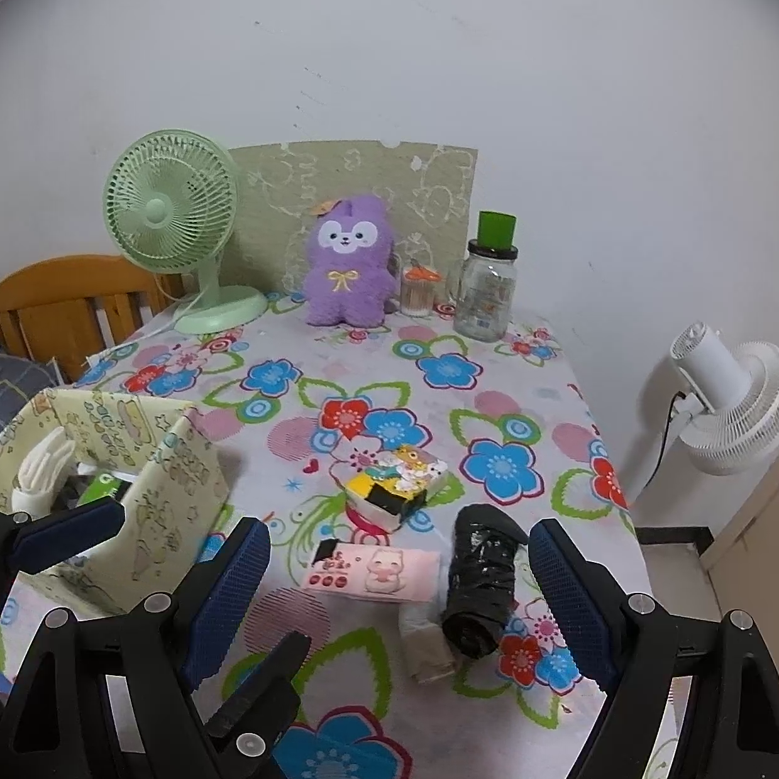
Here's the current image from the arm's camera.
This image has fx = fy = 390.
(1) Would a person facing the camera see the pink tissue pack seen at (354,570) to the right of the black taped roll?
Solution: Yes.
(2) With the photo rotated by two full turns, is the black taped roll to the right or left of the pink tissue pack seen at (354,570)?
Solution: Right.
